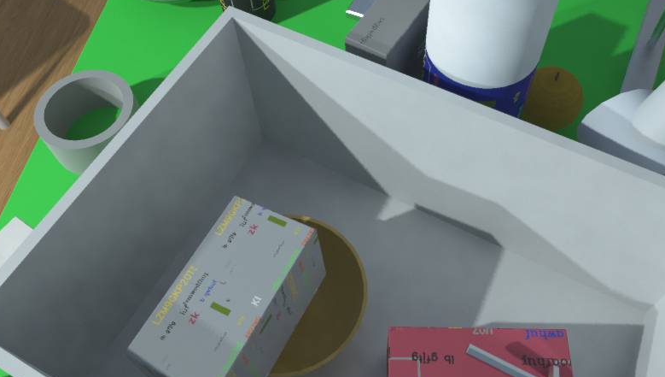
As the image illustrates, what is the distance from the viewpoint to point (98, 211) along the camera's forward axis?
45.4 cm

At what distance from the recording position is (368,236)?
58.6cm

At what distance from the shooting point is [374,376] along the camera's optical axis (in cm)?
52.2

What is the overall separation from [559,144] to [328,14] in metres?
0.382

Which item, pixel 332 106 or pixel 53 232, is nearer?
pixel 53 232

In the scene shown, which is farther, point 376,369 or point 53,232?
point 376,369

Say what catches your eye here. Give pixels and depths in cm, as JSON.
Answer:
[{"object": "box", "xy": [232, 303], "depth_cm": 42.7}]

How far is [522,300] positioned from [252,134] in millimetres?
291

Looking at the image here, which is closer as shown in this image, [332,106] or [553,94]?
[332,106]

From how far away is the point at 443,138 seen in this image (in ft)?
1.602

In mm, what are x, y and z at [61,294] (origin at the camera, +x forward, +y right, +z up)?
(455, -191, -74)

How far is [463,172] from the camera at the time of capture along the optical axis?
1.675 ft

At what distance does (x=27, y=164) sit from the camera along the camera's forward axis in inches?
25.56

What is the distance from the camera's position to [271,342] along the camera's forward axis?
45.4 centimetres

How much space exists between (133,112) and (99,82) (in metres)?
0.059

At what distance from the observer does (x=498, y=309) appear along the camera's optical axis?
0.546 meters

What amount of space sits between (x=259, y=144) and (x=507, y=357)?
31.7 cm

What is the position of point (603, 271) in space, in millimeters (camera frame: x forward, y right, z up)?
(520, 220, -67)
